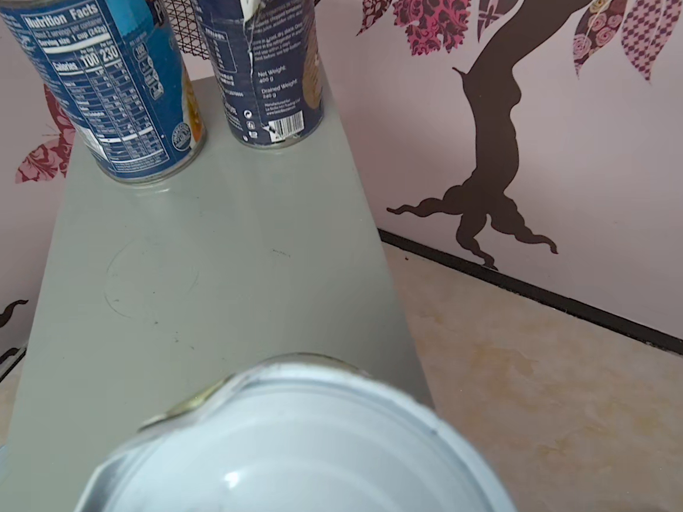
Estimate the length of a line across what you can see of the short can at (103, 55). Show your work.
Real size ≈ 7.7 cm
Edge pixels: (50, 89), (166, 15)
Apparent size = √((166 − 50)² + (89 − 15)²) = 138 px
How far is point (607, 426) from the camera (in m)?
0.484
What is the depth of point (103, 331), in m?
0.222
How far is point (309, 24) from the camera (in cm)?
23.7
